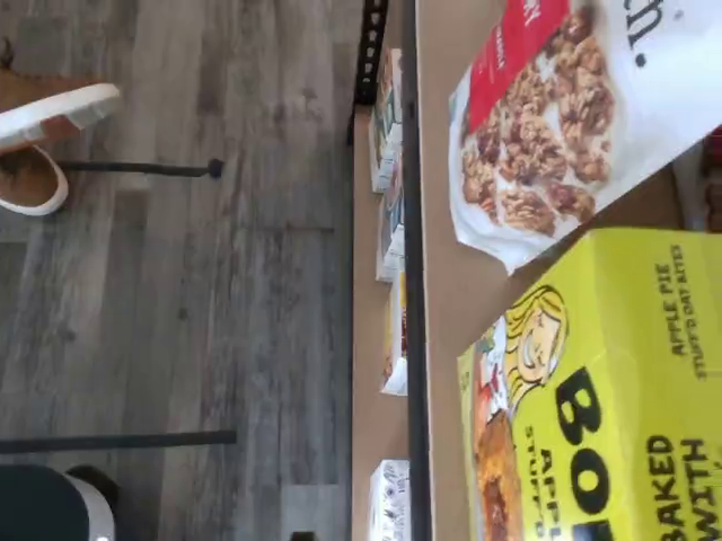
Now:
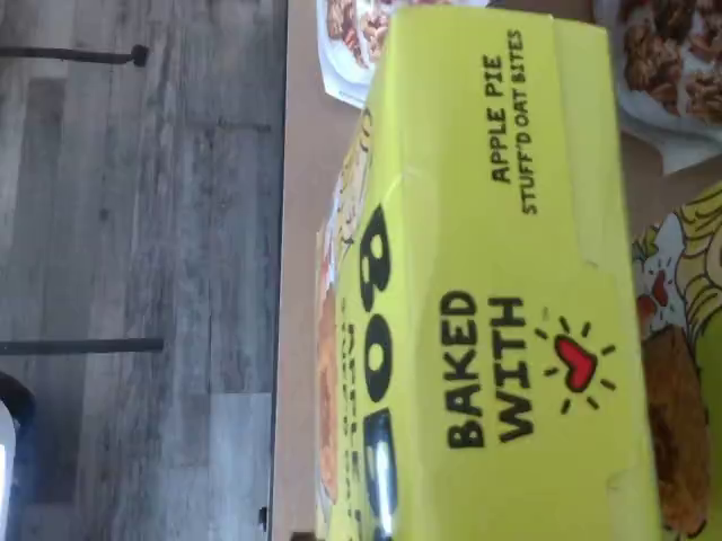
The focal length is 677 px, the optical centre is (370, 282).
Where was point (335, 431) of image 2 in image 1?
[520, 532]
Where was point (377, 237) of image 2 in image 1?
[583, 391]
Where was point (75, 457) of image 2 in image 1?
out of view
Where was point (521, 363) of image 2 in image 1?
[707, 487]
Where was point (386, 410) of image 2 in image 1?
[604, 521]
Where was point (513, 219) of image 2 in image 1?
[690, 382]
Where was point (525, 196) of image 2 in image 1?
[697, 365]
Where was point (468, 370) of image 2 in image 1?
[671, 493]
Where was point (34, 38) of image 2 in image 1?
[120, 154]
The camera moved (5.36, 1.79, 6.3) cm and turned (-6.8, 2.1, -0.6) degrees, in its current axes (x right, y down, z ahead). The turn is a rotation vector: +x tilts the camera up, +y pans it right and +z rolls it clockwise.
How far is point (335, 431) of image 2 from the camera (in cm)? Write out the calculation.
Same point in image 1: (520, 532)
Lens distortion: small
Without the rotation = (520, 532) rotated by (6.8, -2.1, 0.6) degrees = (487, 444)
Shift in x = 487 - 335 = 152 px
Pixels from centre = 487 - 370 = 117 px
Depth = (focal length * move right - pixels from centre * move ahead) / shift = (677 * 5.36 - 117 * 6.3) / 152 = (3628.72 - 737.1) / 152 = 2891.62 / 152 = 19.0 cm
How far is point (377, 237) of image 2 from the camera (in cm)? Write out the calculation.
Same point in image 1: (583, 391)
Lens distortion: small
Without the rotation = (583, 391) rotated by (6.8, -2.1, 0.6) degrees = (553, 311)
Shift in x = 553 - 377 = 176 px
Pixels from centre = 553 - 370 = 183 px
Depth = (focal length * move right - pixels from centre * move ahead) / shift = (677 * 5.36 - 183 * 6.3) / 176 = (3628.72 - 1152.9) / 176 = 2475.82 / 176 = 14.1 cm
